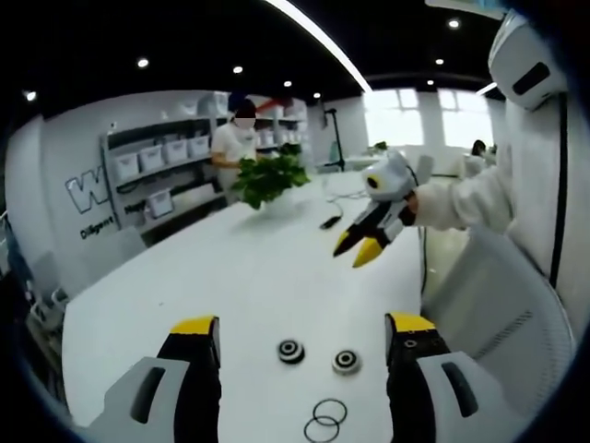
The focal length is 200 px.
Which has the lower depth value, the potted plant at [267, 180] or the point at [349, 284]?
The point at [349, 284], by the look of it.
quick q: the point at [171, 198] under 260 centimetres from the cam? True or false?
True
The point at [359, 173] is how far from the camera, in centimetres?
Approximately 173.3 centimetres.
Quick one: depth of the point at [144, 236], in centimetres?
It's roughly 195.1 centimetres from the lens.
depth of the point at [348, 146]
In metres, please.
The camera is 5.101 metres from the point at [348, 146].
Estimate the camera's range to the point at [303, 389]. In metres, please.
The point at [303, 389] sits about 0.208 metres away.
